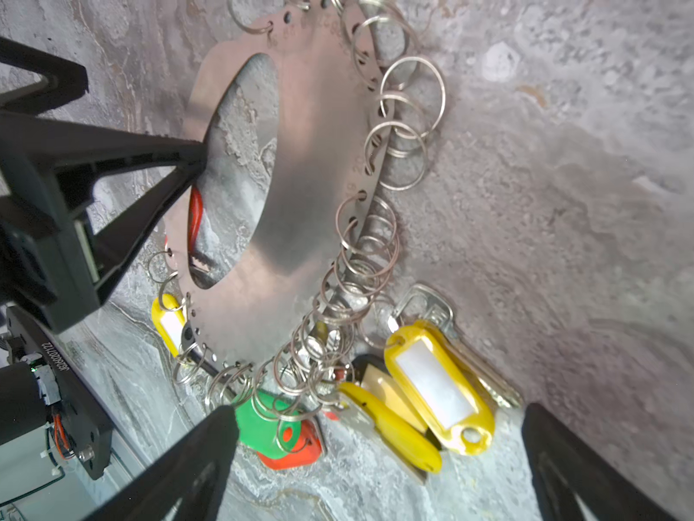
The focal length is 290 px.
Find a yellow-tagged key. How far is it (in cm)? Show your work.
Pixel: (444, 398)
Endpoints: (414, 406), (463, 376)
Span in pixels = √((463 - 414)² + (406 - 376)²) = 57 px
True span ≈ 2.1 cm
Distance from the camera = focal length × true span / span in pixels = 290 × 2.1 / 57 = 10.7 cm
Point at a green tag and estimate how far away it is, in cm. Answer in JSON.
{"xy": [256, 436], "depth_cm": 14.9}
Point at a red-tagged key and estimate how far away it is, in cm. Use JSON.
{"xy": [306, 453], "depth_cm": 14.5}
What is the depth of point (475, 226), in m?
0.099
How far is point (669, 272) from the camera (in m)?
0.079
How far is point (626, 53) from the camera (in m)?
0.076
